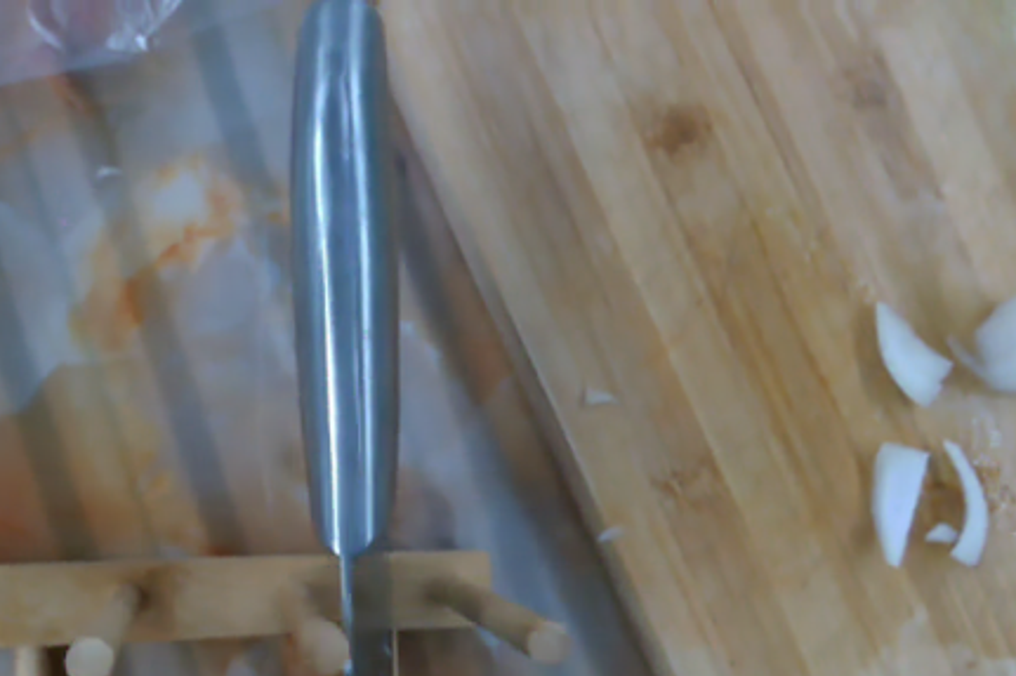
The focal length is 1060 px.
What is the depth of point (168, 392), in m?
0.306
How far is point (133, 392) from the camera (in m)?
0.304
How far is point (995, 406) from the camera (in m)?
0.321
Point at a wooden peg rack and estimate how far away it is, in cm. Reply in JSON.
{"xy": [185, 599], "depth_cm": 28.9}
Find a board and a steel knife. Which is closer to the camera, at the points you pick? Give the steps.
Board: at (727, 281), depth ~ 31.2 cm
Steel knife: at (347, 307), depth ~ 21.7 cm
Compare the depths: 21.7 < 31.2
Answer: steel knife
